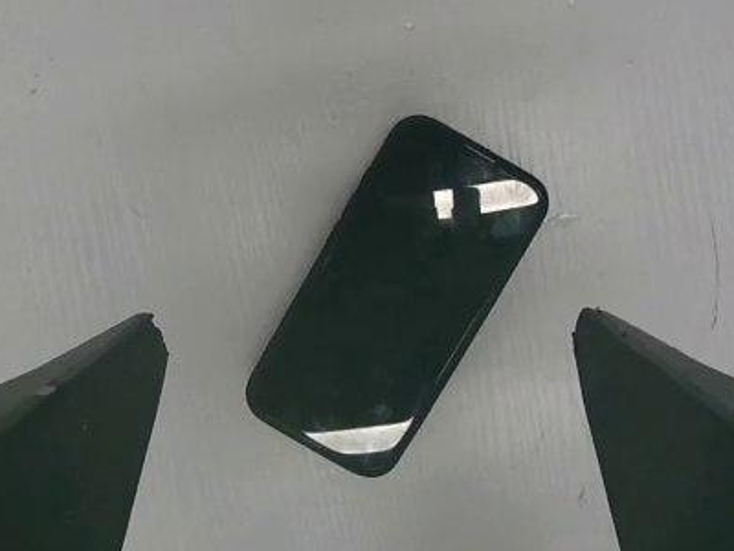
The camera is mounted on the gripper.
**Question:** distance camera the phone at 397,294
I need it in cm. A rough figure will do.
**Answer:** 31

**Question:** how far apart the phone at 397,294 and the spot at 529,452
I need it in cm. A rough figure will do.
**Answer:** 9

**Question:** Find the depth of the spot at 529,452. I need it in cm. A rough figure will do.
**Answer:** 33

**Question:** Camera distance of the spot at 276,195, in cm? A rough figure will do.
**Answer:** 31

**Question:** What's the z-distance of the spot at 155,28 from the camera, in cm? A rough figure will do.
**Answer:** 30

